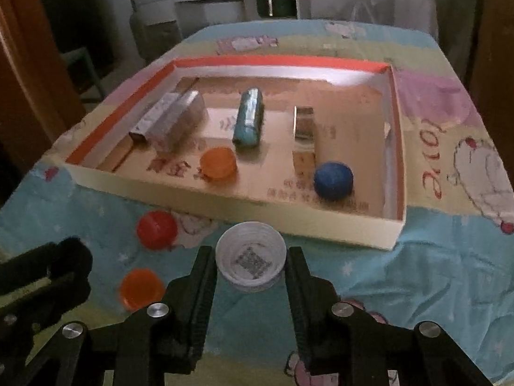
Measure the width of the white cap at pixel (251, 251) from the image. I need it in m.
0.030 m.
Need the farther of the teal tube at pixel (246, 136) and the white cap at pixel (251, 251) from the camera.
The teal tube.
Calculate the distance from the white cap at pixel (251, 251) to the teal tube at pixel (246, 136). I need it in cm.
15.1 cm.
